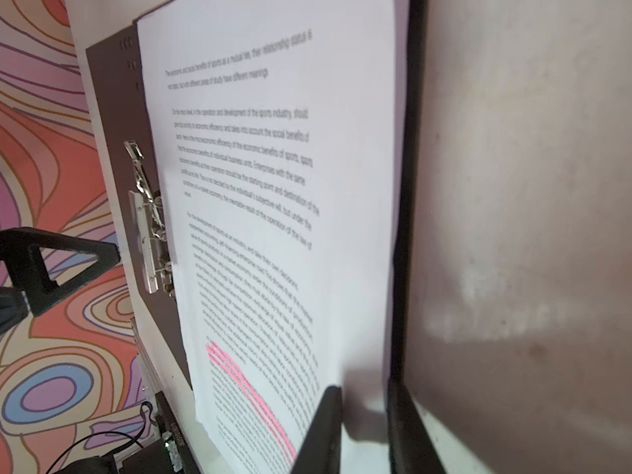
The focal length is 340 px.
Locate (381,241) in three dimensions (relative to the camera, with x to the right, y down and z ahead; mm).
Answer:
(17, 1, 87)

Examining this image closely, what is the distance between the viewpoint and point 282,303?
0.140 m

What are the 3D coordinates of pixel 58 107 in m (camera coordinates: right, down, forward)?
(-0.409, -0.200, 0.597)

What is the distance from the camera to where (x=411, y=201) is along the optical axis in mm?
80

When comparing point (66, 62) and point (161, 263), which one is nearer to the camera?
point (161, 263)

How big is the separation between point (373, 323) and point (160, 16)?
0.617 ft

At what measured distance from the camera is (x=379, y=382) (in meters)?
0.101

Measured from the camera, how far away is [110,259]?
0.312 m

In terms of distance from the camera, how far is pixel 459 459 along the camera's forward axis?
0.300ft

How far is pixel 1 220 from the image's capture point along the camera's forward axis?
1.985 feet

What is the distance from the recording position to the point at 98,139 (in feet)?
1.790

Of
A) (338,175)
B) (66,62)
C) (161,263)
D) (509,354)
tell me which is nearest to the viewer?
(509,354)

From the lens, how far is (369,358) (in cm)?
10.2

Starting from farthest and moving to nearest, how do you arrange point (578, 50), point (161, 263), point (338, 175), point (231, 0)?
point (161, 263)
point (231, 0)
point (338, 175)
point (578, 50)

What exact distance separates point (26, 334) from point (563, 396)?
811 millimetres

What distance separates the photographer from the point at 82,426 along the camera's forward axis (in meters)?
0.758

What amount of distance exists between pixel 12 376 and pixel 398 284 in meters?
0.810

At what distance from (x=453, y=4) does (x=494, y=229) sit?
0.042 meters

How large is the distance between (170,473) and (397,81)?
22.64 inches

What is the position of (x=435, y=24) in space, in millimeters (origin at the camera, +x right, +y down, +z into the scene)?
(24, -40, 63)

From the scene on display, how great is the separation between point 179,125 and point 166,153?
0.044m

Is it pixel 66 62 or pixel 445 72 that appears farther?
pixel 66 62

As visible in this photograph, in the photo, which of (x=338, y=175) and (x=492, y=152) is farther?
(x=338, y=175)
